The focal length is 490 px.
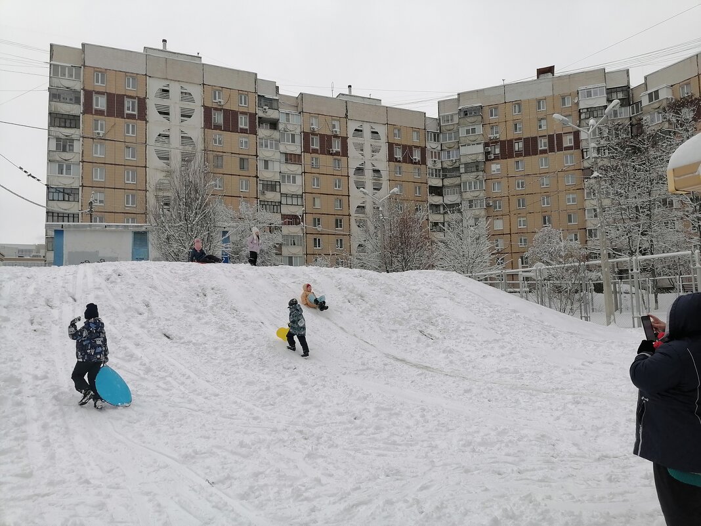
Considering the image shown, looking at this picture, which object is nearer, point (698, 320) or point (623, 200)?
point (698, 320)

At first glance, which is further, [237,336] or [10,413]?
[237,336]

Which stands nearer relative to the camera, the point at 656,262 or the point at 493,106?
the point at 656,262

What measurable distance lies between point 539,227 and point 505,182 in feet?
21.3

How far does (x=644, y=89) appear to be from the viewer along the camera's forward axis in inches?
1993

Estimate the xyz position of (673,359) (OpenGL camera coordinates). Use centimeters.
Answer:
(191, -57, -292)

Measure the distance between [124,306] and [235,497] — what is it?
31.5 ft

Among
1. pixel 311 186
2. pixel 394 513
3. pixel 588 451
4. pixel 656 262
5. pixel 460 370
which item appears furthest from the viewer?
pixel 311 186

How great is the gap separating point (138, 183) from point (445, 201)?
33733 mm

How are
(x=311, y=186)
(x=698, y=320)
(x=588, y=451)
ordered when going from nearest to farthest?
(x=698, y=320)
(x=588, y=451)
(x=311, y=186)

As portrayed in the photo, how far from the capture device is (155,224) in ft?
99.5

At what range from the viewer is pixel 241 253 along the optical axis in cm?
3831

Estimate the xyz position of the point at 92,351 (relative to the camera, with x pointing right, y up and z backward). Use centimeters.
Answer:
(-406, -140, -778)

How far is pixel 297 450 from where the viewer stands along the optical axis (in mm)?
6406

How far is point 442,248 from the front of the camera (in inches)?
1571

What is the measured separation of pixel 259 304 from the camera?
1487cm

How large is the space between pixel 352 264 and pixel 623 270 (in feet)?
83.8

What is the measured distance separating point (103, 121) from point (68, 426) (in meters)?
43.7

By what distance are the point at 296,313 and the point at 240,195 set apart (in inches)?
1548

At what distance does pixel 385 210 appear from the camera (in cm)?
3859

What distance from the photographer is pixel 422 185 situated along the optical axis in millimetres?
58312

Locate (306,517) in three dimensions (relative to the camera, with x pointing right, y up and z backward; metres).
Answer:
(-0.40, -2.32, -4.50)

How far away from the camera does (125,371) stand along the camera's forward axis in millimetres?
9609
